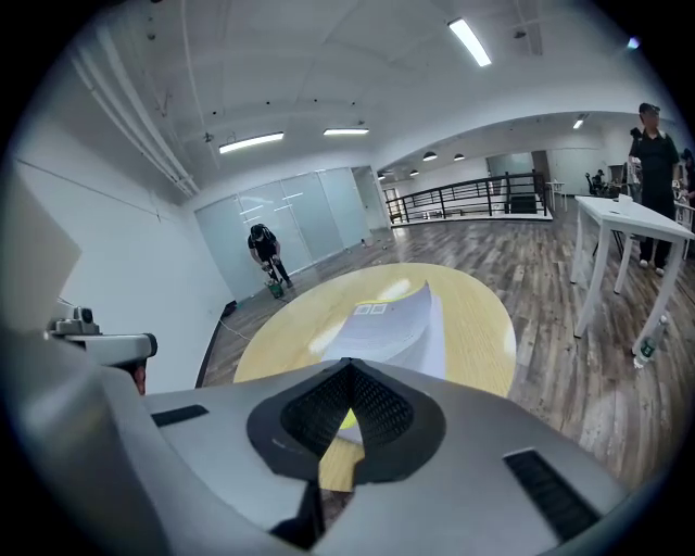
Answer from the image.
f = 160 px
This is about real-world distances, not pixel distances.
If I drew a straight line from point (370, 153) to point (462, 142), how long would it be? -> I get 3.017 m.
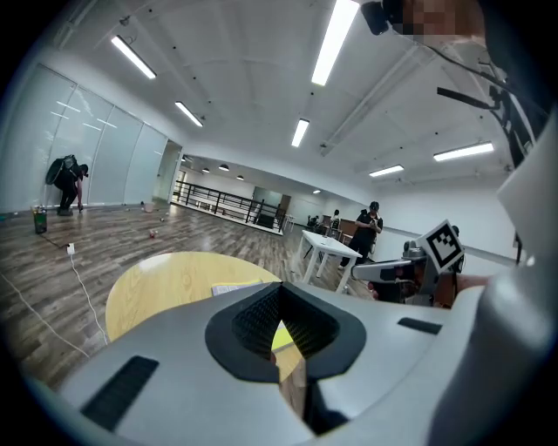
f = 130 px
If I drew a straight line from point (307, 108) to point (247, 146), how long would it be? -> I get 2.610 m.
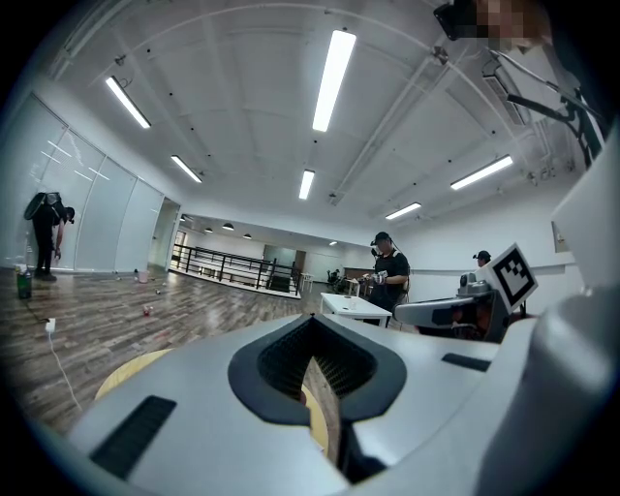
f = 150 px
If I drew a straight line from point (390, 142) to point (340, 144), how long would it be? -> I get 1.018 m.
